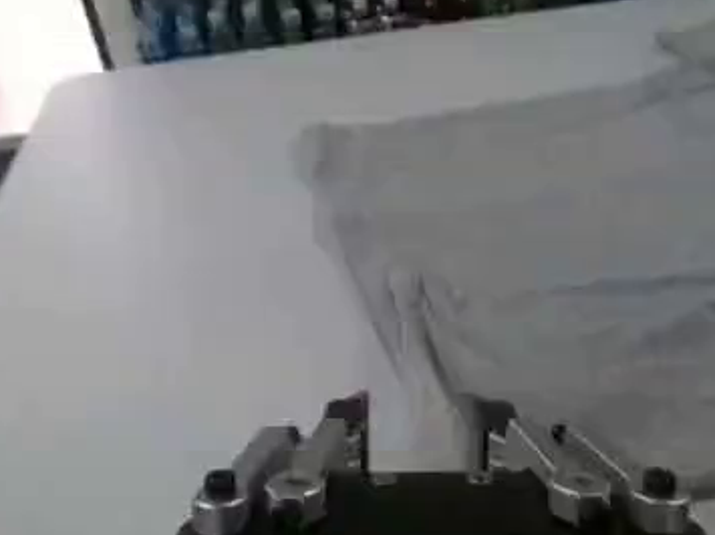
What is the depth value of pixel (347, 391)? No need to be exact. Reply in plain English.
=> From where the picture was taken, pixel (347, 391) is about 32 centimetres away.
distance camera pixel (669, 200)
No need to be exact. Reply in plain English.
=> Pixel (669, 200) is at a depth of 41 centimetres.
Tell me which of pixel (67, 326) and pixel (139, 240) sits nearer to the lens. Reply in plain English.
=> Depth-wise, of pixel (67, 326) and pixel (139, 240), the nearer is pixel (67, 326).
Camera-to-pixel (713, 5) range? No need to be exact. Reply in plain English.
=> Pixel (713, 5) lies at roughly 66 centimetres from the camera.
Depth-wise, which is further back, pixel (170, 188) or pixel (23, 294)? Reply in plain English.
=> Comparing how far pixel (170, 188) and pixel (23, 294) are from the camera, the farther is pixel (170, 188).
